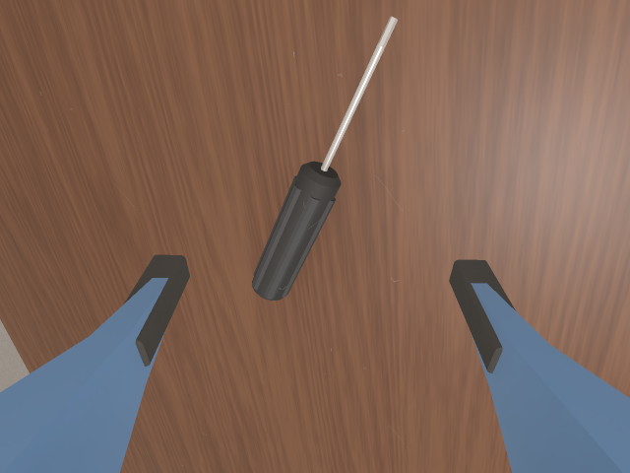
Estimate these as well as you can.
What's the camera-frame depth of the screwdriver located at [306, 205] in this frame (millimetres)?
167 mm.
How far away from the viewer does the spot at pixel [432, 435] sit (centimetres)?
22.7 cm.
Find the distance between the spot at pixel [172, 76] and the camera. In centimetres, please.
18.6 cm.
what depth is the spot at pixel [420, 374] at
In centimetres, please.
21.1 cm.
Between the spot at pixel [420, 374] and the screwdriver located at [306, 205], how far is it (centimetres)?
12.1 cm.
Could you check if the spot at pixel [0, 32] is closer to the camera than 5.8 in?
Nope.
